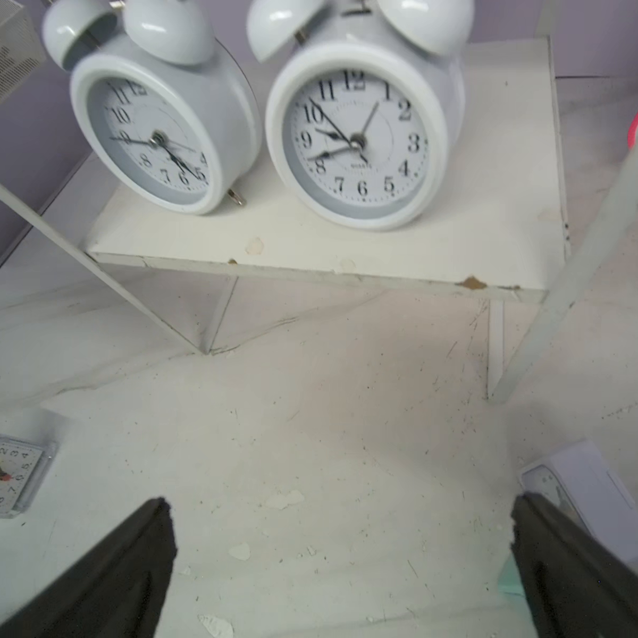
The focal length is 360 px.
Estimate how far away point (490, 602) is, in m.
0.24
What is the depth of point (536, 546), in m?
0.08
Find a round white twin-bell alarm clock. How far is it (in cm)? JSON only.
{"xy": [160, 89], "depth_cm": 15.8}
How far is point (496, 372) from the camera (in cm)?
31.1
